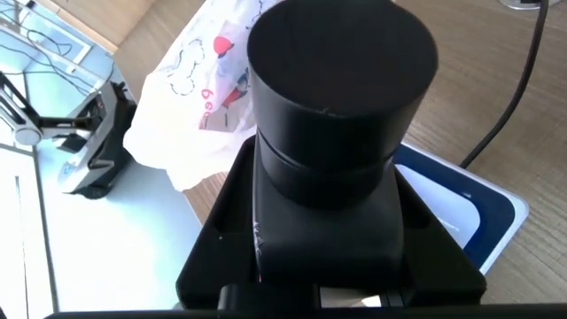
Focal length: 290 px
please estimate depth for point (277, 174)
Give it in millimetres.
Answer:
about 66 millimetres
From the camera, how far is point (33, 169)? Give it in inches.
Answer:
about 99.2 inches
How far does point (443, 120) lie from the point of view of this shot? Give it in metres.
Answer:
about 0.253 metres
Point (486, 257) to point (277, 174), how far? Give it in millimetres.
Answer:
about 146 millimetres
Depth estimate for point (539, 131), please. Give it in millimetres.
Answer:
about 216 millimetres
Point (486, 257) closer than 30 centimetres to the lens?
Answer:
yes
